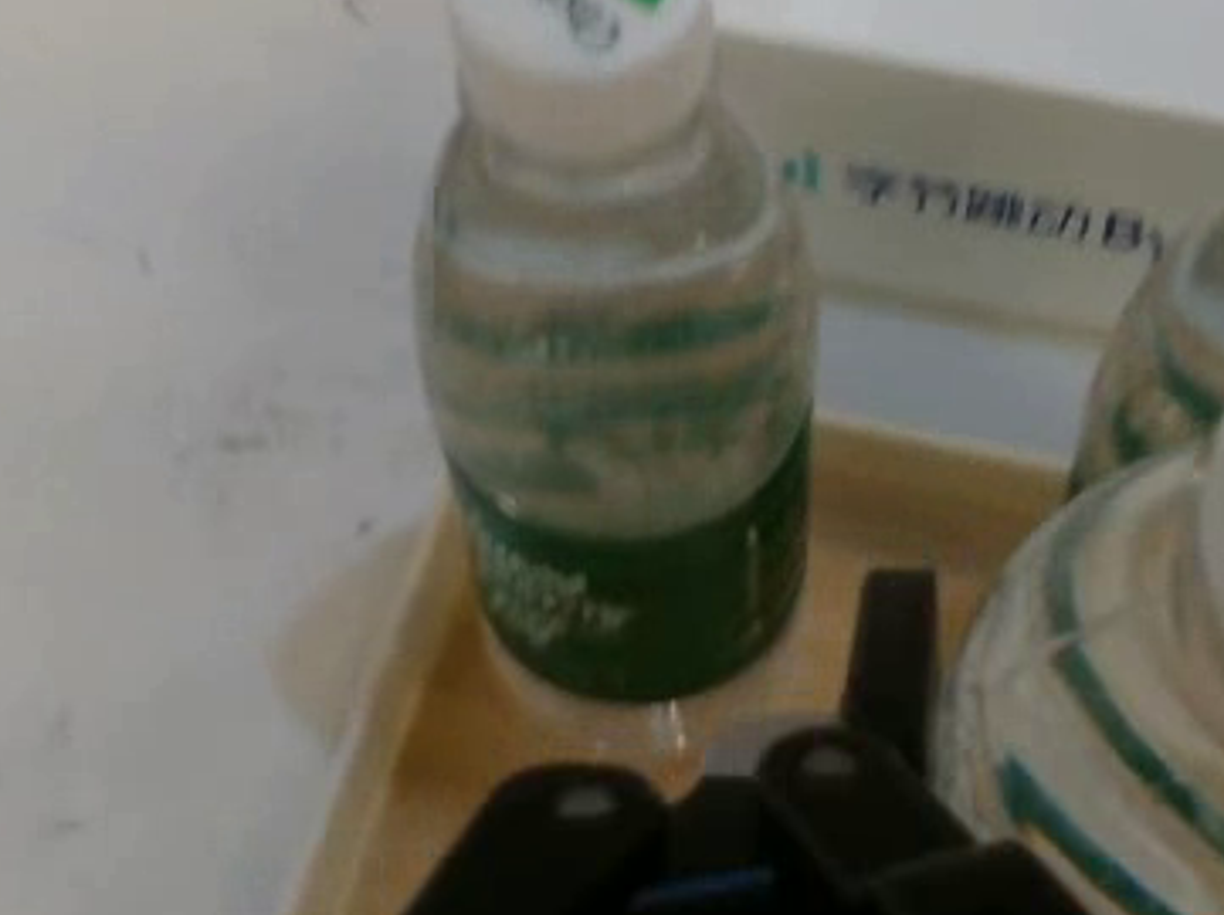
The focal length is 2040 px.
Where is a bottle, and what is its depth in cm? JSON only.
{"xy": [615, 282], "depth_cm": 27.5}
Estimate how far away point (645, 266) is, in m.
0.275
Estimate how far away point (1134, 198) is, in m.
0.408
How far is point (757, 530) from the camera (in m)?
0.337
